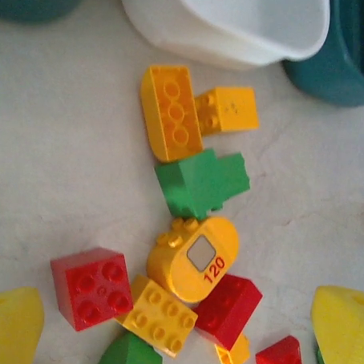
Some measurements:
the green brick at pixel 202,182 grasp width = 4.0 centimetres
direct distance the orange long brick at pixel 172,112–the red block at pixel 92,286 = 12.3 centimetres
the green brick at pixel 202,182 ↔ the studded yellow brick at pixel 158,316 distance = 9.0 centimetres
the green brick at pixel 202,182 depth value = 21.1 centimetres
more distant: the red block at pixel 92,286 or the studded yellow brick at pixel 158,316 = the studded yellow brick
